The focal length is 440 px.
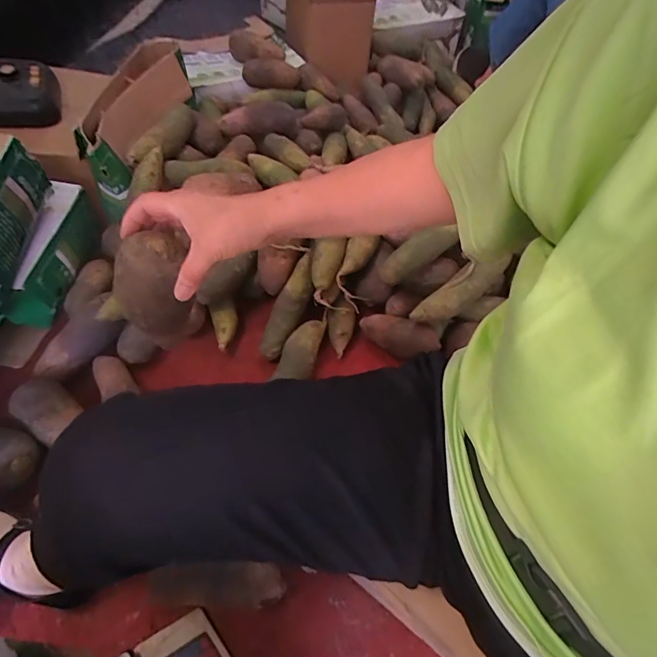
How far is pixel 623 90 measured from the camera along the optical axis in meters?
0.209

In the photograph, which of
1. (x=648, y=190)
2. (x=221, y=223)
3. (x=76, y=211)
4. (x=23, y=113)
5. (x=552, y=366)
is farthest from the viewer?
(x=23, y=113)

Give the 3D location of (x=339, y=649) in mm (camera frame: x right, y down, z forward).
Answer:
(14, 415, 562)

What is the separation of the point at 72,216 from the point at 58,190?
81 mm

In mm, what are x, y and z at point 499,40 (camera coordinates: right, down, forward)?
(472, -801, 1282)

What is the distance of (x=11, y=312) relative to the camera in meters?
0.737

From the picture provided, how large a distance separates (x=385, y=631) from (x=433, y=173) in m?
0.564

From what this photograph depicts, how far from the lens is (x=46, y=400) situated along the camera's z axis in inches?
25.83

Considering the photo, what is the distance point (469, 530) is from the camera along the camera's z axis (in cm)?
30.7

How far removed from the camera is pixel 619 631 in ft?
0.698

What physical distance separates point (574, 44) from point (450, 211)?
0.193 meters

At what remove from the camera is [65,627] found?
0.550 m

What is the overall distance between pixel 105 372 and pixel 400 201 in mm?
561

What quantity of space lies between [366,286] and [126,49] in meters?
1.481

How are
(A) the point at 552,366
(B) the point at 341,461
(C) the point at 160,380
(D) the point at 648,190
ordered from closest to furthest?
(D) the point at 648,190
(A) the point at 552,366
(B) the point at 341,461
(C) the point at 160,380

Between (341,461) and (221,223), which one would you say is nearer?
(341,461)

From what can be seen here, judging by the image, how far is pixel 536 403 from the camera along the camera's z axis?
0.786 feet

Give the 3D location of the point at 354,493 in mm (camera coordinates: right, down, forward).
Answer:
(19, 126, 337)

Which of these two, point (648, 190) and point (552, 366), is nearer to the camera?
point (648, 190)

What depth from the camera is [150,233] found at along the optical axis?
414 millimetres

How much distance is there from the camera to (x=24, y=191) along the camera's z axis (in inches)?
28.42

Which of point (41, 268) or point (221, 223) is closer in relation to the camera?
point (221, 223)

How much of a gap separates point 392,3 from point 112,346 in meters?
1.526
